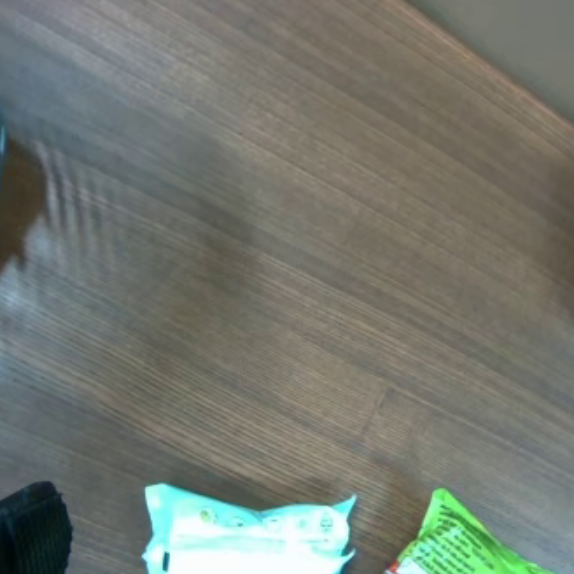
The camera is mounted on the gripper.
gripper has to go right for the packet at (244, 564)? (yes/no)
no
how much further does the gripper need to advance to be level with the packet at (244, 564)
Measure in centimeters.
14.8 centimeters
